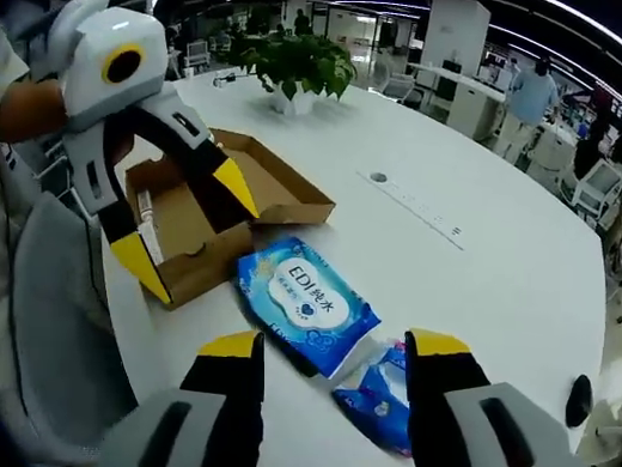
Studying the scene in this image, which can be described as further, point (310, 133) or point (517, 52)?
point (517, 52)

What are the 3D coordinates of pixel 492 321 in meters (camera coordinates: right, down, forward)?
(0.281, 0.144, 0.304)

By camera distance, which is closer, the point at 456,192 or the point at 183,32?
the point at 456,192

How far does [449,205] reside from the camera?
1.620 feet

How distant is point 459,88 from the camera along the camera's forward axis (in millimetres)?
2253

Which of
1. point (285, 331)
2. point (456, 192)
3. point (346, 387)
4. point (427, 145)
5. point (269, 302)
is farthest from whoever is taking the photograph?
point (427, 145)

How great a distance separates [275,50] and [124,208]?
2.225 ft

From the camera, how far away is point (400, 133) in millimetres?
742

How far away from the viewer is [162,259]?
29.2 cm

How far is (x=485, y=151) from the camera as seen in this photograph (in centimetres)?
72.7

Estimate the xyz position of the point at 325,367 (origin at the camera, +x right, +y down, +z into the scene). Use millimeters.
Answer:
(13, 141, 239)

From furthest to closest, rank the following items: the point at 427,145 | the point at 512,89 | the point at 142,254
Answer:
1. the point at 512,89
2. the point at 427,145
3. the point at 142,254

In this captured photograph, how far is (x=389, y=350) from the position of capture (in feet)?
0.794

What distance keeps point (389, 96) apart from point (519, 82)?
1.490 meters

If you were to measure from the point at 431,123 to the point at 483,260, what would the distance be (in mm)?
690

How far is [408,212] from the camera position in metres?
0.470

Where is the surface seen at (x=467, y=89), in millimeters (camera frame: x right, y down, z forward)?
(1802, -1697, 2182)

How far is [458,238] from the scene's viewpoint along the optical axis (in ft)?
1.394

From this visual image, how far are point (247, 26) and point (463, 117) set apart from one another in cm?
545.4

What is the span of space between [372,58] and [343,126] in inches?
212.82

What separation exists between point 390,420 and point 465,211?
46.3cm

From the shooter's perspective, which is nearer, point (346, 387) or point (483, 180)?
point (346, 387)

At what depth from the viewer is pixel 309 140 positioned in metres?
0.659
